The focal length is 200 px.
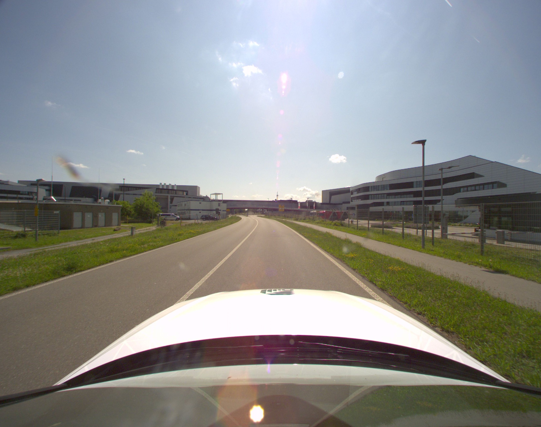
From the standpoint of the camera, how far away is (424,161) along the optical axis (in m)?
9.57

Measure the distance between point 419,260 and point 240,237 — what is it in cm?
927

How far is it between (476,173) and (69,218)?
329 feet

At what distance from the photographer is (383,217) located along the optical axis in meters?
15.7

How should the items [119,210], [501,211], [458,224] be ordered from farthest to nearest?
[119,210]
[458,224]
[501,211]

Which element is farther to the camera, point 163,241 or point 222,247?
point 163,241

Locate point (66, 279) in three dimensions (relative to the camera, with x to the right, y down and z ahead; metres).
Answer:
(-5.09, 1.62, 4.96)

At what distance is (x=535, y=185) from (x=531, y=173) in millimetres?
3196

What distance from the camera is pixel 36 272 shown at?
4916mm

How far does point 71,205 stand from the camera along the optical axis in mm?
25332

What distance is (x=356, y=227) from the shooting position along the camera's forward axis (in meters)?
21.2

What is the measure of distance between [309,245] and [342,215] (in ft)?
56.1

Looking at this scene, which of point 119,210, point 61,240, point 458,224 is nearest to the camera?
point 458,224

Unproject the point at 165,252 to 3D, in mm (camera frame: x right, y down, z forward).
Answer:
(-4420, 1625, 8244)

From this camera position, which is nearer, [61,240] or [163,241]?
[163,241]

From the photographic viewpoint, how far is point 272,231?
16555 millimetres

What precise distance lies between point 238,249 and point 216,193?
2387 inches

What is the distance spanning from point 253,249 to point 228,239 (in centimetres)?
395

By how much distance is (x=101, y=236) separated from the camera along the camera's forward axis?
72.3 ft

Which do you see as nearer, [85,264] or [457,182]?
[85,264]

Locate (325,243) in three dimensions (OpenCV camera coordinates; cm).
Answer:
(246, 149, 974)

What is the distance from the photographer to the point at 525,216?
263 inches

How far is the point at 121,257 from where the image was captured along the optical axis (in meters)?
7.24
